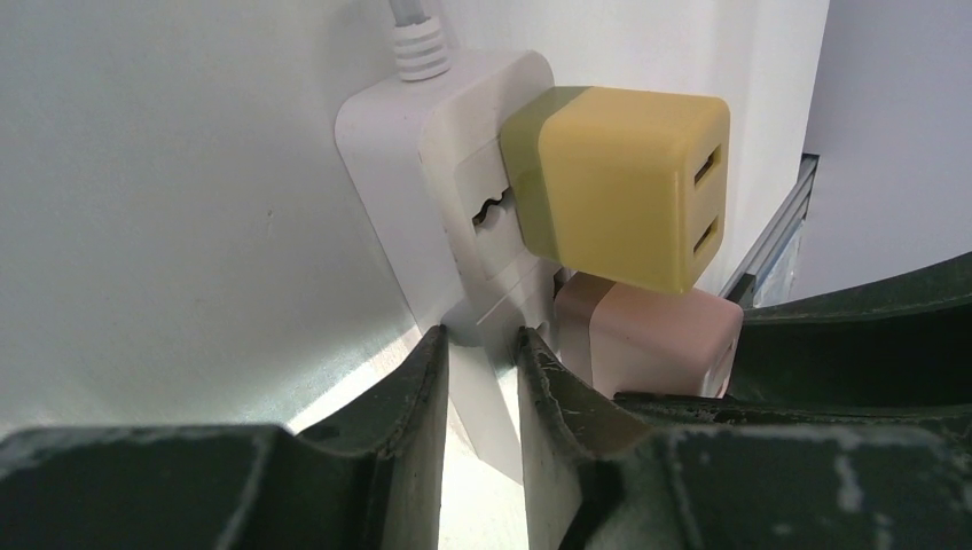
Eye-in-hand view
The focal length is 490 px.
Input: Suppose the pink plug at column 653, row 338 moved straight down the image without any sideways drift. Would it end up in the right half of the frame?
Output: yes
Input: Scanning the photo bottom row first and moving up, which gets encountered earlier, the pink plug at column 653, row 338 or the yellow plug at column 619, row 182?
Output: the pink plug
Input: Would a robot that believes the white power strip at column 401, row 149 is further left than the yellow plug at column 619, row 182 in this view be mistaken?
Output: no
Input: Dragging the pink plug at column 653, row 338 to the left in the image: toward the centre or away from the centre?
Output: toward the centre
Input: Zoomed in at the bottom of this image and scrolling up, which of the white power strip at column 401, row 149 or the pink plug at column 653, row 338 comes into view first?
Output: the pink plug
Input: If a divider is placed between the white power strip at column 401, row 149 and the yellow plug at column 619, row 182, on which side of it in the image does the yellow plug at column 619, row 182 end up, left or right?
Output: right
